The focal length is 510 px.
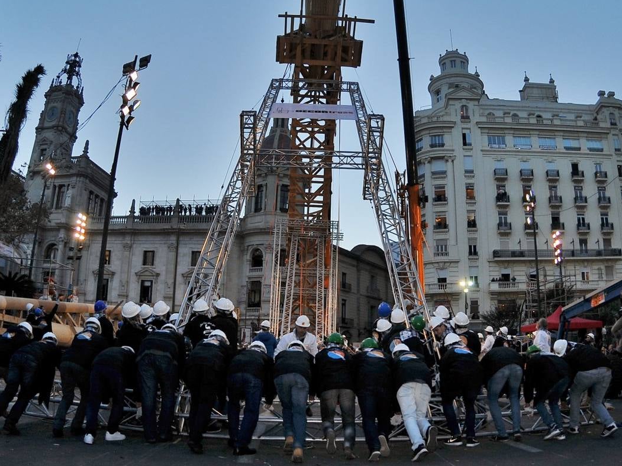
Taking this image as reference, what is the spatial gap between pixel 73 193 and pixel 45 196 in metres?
2.84

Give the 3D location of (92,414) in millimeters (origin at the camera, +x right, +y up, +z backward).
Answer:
(-3083, -2554, -7236)

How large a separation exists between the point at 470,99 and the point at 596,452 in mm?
53327

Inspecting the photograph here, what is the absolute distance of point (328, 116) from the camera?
16429mm

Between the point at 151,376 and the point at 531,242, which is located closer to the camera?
the point at 151,376

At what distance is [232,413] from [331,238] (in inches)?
716

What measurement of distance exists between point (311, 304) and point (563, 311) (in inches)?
474

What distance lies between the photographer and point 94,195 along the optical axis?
53060mm

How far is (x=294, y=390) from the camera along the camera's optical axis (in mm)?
6828

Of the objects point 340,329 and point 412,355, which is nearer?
point 412,355

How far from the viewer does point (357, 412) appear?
11935 mm

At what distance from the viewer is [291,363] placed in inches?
273

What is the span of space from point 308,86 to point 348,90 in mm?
3036

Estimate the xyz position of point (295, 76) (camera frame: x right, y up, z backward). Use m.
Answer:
(-0.62, 6.11, -19.97)

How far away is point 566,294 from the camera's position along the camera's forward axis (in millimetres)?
30258

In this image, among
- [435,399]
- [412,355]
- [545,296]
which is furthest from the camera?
[545,296]

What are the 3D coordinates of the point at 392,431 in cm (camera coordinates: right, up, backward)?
(131, -320, -824)

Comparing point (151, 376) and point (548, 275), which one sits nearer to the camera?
point (151, 376)

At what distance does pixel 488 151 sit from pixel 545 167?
6.19 m

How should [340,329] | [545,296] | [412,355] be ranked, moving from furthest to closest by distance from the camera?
1. [340,329]
2. [545,296]
3. [412,355]

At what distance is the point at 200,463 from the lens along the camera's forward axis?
6.08 m

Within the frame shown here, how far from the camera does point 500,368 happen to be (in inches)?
306

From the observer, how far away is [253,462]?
6.38 metres
